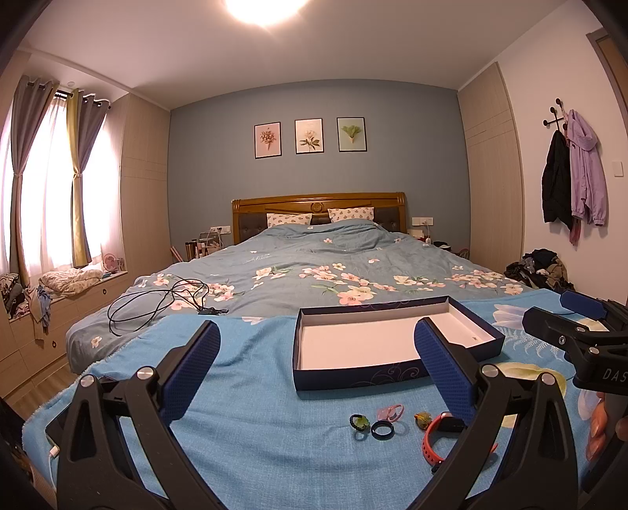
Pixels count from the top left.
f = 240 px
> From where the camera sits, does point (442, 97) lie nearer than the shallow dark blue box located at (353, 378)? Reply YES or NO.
NO
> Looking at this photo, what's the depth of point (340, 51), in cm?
That's 165.3 centimeters.
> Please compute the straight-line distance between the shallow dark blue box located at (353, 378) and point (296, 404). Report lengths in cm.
~7.2 centimeters
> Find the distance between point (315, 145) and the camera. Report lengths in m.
Roughly 2.347 meters from the viewpoint.
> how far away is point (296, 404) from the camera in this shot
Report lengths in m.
The depth is 0.227 meters.
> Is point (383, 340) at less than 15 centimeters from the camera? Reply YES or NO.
NO
